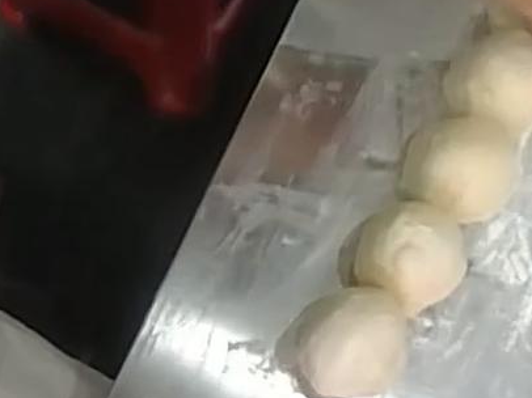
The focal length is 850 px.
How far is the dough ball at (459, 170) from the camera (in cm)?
45.9
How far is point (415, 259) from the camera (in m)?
0.422
